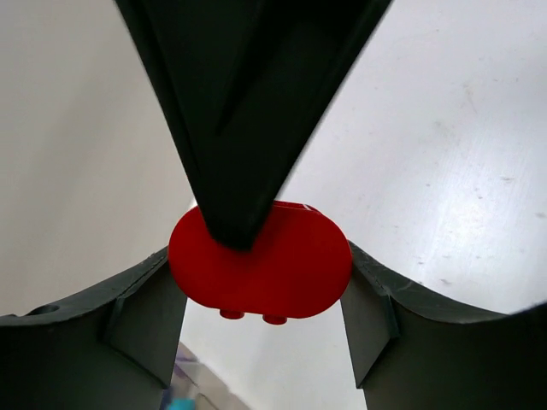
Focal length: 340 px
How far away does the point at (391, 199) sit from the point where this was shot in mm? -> I'd estimate 458 mm.
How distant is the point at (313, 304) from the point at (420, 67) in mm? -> About 519 mm.
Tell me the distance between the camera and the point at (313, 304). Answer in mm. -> Close to 116 mm.
